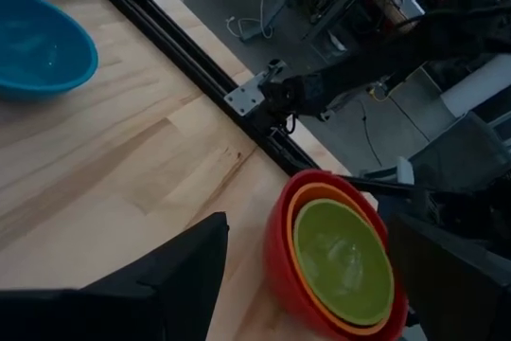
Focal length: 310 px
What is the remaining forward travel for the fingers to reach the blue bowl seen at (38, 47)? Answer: 0.301 m
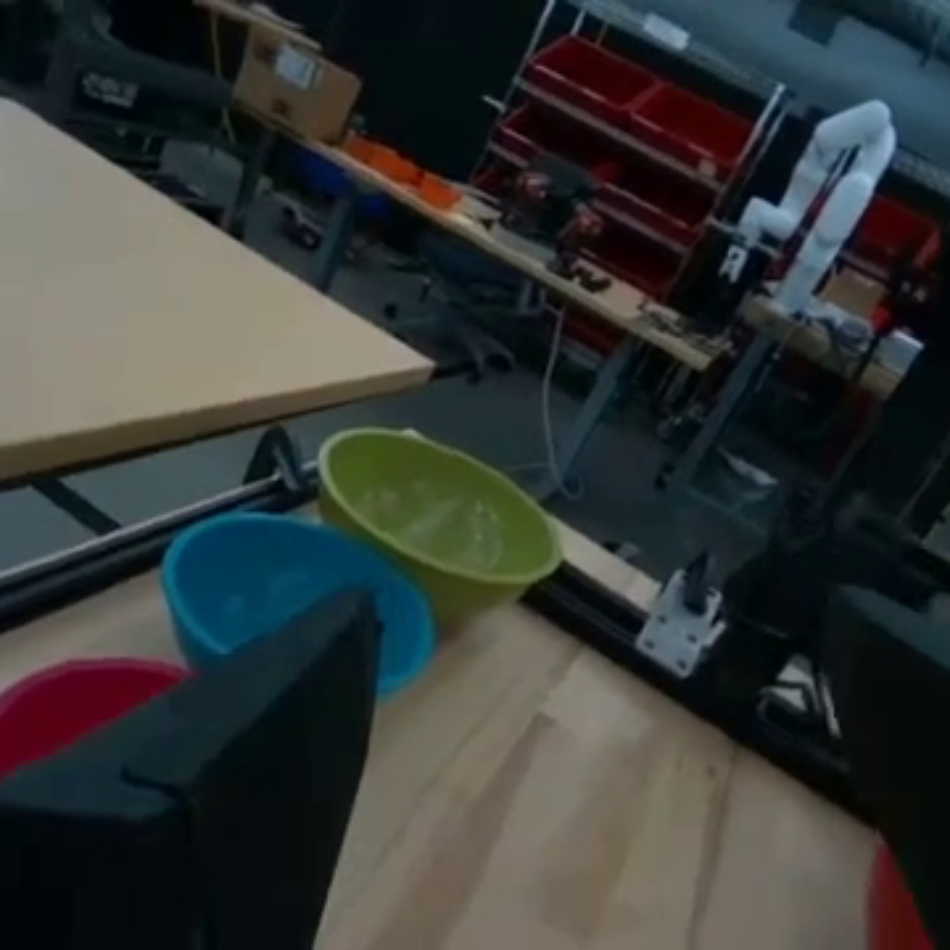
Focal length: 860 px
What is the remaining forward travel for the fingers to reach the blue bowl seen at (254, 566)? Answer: 0.364 m
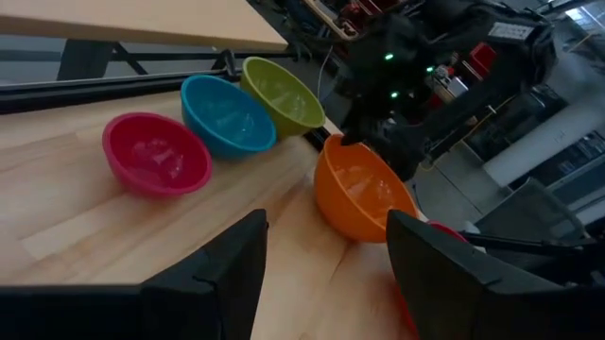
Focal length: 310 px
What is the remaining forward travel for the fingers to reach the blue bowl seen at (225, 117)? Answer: 0.393 m
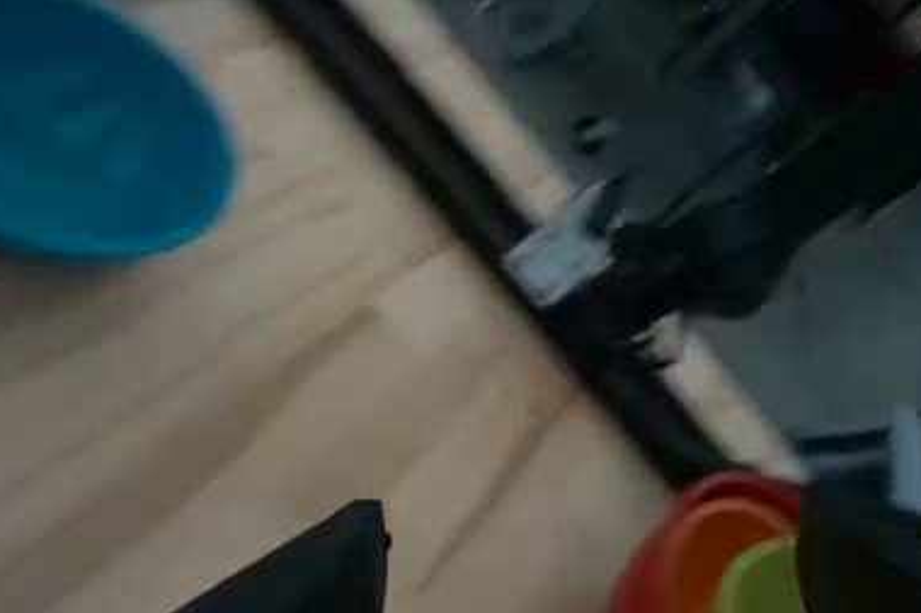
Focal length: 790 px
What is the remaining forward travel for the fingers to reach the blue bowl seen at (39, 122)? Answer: 0.296 m
